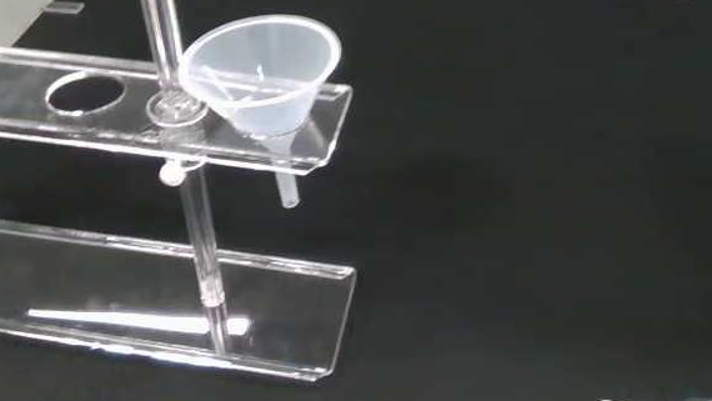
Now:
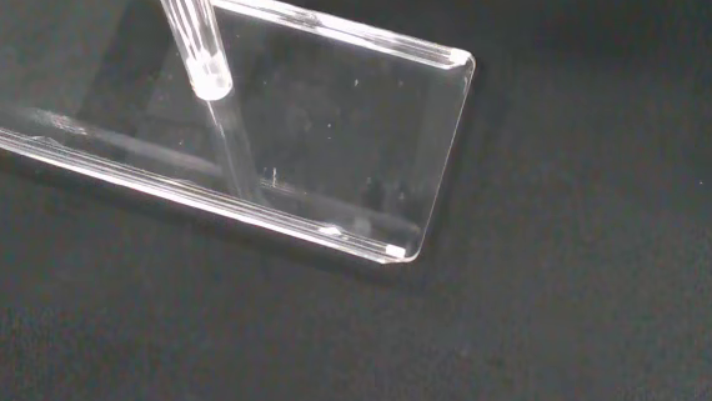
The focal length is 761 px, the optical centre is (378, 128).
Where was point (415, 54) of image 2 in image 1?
[323, 272]
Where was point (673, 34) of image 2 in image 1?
[462, 247]
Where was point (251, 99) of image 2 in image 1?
[233, 304]
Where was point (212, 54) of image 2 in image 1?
[214, 277]
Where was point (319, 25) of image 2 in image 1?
[270, 263]
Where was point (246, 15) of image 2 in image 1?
[227, 263]
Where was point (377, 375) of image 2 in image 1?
out of view
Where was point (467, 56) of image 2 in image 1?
[352, 270]
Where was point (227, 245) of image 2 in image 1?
[227, 381]
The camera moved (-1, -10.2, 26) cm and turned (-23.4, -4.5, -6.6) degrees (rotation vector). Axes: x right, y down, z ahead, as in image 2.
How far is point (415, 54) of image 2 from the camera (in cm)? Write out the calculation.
Same point in image 1: (323, 272)
Lens distortion: small
Corrected for the turn = (323, 272) rotated by (23.4, 4.5, 6.6) degrees = (385, -47)
Parallax in y = -47 − 54 = -101 px
Pixels from centre = -47 − 128 = -175 px
Depth = (focal length × move down − pixels from centre × move ahead) ÷ parallax = (761 × (-10.2) − (-175) × 26) ÷ (-101) = (-7762.2 − (-4550)) ÷ (-101) = -3212.2 ÷ (-101) = 31.8 cm
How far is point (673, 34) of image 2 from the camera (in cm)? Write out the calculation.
Same point in image 1: (462, 247)
Lens distortion: small
Corrected for the turn = (462, 247) rotated by (23.4, 4.5, 6.6) degrees = (530, -56)
Parallax in x = 530 − 673 = -143 px
Pixels from centre = 530 − 378 = 152 px
Depth = (focal length × move right − pixels from centre × move ahead) ÷ parallax = (761 × (-1) − 152 × 26) ÷ (-143) = (-761 − 3952) ÷ (-143) = -4713 ÷ (-143) = 33.0 cm
